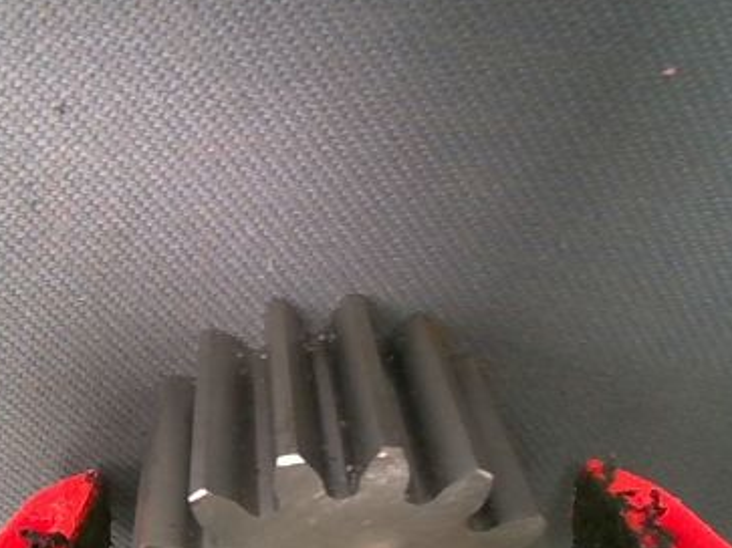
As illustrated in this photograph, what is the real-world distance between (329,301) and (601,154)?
3.2 centimetres

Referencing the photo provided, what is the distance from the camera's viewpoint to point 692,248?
3.48 inches

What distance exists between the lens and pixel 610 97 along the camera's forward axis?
78 millimetres

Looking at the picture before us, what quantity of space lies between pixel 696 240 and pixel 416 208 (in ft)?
0.10

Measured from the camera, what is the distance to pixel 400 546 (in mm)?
72

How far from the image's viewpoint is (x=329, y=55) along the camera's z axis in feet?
0.23

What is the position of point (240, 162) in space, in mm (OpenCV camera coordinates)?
(-12, -11, 75)

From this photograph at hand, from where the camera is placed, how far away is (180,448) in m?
0.08

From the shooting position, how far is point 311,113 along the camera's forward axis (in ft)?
0.24

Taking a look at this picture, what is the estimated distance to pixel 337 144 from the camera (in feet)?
0.25

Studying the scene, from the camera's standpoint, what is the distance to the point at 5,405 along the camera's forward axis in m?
0.09

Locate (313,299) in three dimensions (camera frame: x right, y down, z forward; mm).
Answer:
(-6, 3, 85)

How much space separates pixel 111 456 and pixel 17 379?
15 mm

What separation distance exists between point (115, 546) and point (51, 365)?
0.097ft

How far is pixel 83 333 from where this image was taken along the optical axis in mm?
82

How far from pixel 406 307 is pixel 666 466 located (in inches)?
1.76

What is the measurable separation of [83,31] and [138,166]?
0.01 meters

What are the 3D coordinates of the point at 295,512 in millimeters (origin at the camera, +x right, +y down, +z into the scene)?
(-6, 21, 69)
